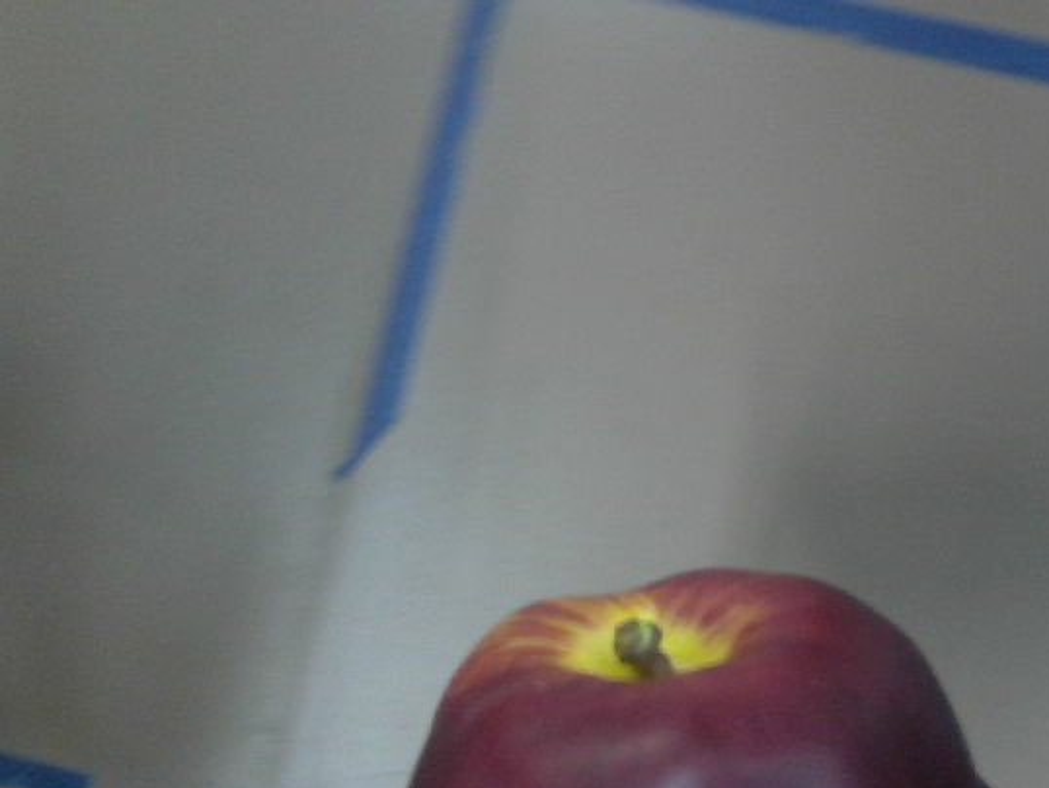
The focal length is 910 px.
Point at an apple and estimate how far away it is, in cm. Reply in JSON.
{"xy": [708, 751], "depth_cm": 10.4}
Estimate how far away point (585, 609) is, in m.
0.141
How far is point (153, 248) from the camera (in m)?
0.251
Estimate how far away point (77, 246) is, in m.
0.252
